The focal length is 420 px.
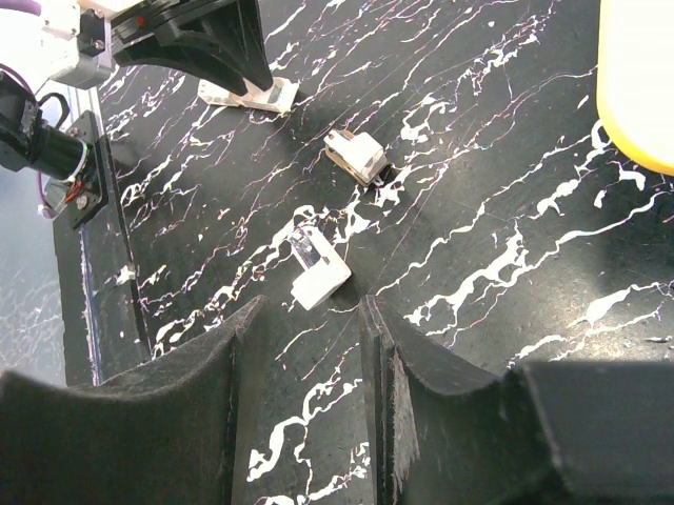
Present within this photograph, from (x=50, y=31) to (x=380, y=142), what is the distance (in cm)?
23.0

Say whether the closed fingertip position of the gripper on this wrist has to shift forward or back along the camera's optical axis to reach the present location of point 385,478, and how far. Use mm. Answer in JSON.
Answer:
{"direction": "back", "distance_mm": 42}

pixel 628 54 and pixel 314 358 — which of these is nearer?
pixel 628 54

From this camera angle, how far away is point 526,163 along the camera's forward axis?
10.69 inches

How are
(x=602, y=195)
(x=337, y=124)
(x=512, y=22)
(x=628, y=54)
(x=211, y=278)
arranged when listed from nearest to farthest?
(x=628, y=54) → (x=602, y=195) → (x=512, y=22) → (x=337, y=124) → (x=211, y=278)

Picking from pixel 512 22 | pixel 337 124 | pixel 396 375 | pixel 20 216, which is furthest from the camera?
pixel 20 216

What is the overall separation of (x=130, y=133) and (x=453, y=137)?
43.8cm

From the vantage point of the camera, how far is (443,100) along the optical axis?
0.317m

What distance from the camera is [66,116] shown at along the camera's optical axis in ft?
2.131

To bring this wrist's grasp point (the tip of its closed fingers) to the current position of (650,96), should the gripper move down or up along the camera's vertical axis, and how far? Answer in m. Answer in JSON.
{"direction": "up", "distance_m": 0.063}

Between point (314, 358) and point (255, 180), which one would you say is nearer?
point (314, 358)

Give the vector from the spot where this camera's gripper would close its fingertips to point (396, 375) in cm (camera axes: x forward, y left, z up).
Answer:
(-5.8, -2.1, -0.9)

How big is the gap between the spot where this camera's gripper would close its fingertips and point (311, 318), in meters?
0.174

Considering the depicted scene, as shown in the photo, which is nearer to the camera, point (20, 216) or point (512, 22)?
point (512, 22)

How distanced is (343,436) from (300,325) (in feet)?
0.285

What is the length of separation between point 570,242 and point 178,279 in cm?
34.1

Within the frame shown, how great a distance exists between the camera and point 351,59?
0.379m

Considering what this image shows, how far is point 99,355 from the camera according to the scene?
441mm

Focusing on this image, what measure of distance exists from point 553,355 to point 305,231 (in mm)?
195

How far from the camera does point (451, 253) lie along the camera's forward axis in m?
0.279

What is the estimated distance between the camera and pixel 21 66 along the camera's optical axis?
72.9cm

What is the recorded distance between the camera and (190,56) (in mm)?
350

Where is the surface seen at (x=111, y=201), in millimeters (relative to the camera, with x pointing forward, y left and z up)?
(522, 288, 70)

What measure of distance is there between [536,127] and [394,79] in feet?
0.420

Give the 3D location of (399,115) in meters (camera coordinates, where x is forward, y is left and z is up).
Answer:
(0.334, -0.050, 0.114)

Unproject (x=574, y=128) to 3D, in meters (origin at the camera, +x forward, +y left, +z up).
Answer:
(0.262, -0.151, 0.082)

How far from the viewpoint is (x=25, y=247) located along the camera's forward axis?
60.6 centimetres
